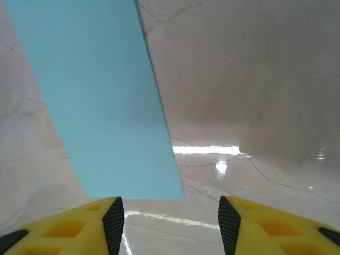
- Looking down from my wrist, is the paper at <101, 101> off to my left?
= Yep.
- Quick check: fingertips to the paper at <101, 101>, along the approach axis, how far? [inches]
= 2.8
